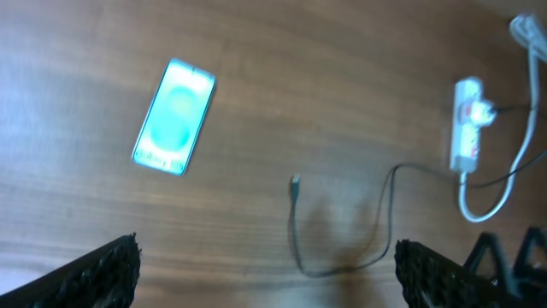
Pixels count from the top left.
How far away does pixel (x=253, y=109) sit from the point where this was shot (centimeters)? Estimated at 43.4 centimeters.
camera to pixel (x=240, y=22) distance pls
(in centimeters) 43.3 centimeters.
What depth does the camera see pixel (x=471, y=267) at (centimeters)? That's 36.6 centimeters.
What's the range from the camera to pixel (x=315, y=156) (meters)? 0.474 meters from the camera.
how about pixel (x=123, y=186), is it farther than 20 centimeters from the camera Yep
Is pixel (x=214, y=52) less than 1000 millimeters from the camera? Yep
